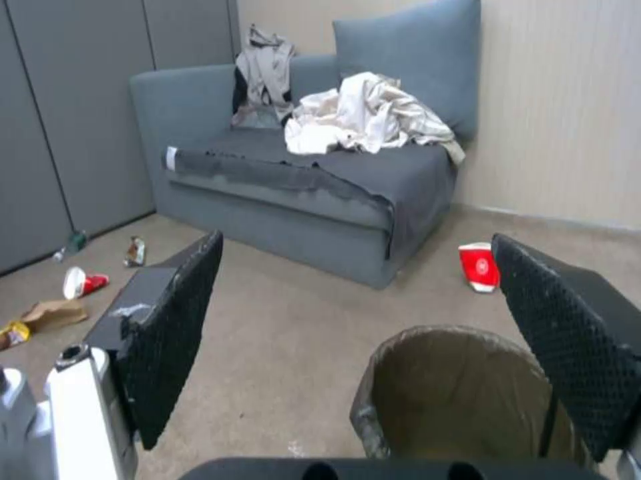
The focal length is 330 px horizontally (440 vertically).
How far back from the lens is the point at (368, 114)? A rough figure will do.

Approximately 1.3 m.

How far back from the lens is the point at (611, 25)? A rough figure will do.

Approximately 1.1 m.

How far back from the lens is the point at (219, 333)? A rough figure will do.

Approximately 1.0 m.

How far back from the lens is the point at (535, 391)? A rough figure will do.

Approximately 0.4 m.

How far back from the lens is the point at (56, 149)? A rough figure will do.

Approximately 1.5 m.

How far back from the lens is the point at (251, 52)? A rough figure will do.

Approximately 1.9 m.

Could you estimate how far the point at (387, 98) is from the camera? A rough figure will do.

Approximately 1.3 m.

